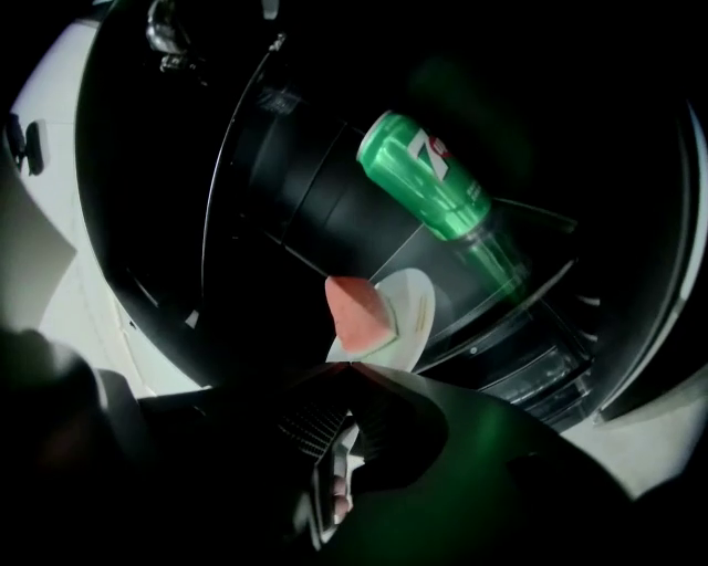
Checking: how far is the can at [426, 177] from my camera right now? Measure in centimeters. 9.8 centimeters.
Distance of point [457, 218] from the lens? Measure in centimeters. 10.9 centimeters.
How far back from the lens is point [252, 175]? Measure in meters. 0.266 meters.
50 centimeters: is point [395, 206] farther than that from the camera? Nope.
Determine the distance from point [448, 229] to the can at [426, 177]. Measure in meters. 0.045 meters.
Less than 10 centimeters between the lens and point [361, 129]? Nope.
